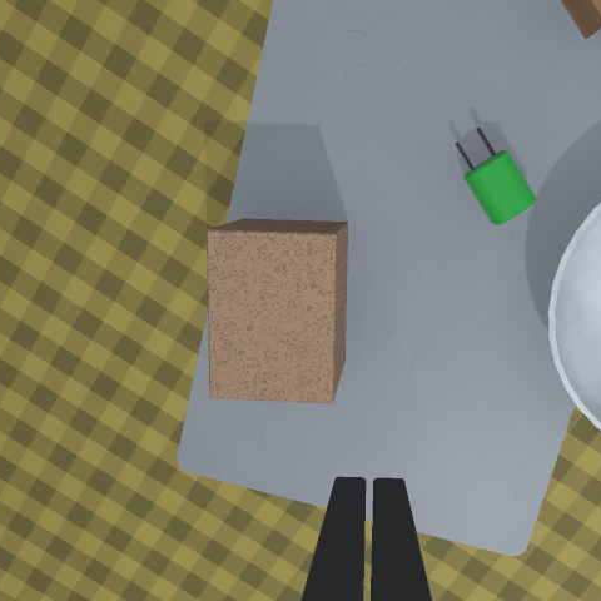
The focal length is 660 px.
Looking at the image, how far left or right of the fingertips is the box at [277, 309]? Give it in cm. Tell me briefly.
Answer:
4.4 cm to the left.
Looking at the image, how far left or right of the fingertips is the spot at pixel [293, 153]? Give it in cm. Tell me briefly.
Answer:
4.4 cm to the left.
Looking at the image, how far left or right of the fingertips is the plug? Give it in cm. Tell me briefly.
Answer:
6.1 cm to the right.
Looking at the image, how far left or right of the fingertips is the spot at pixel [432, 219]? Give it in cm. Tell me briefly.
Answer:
3.1 cm to the right.
